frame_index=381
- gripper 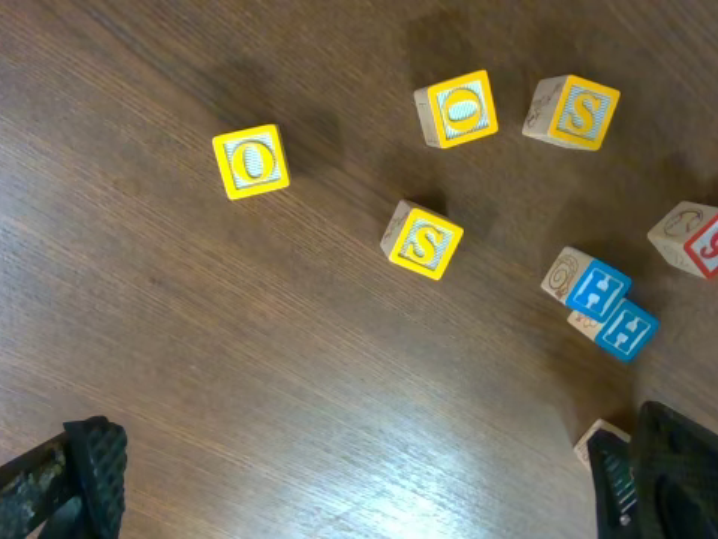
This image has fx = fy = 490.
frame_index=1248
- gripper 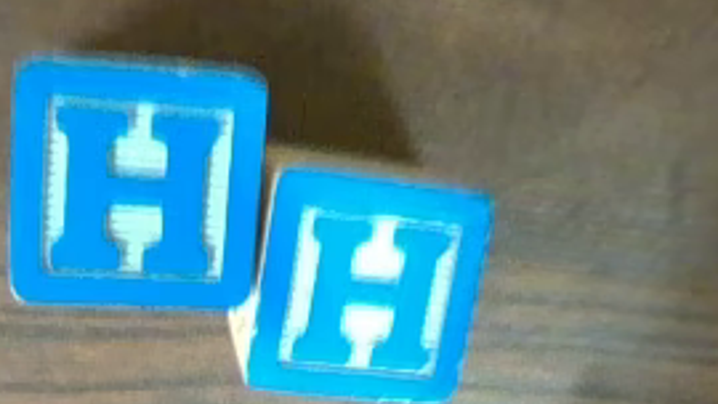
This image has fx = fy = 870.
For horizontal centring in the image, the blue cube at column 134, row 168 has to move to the right.
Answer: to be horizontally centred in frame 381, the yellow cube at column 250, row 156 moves right.
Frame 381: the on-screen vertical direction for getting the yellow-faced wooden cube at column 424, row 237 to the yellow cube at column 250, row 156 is up
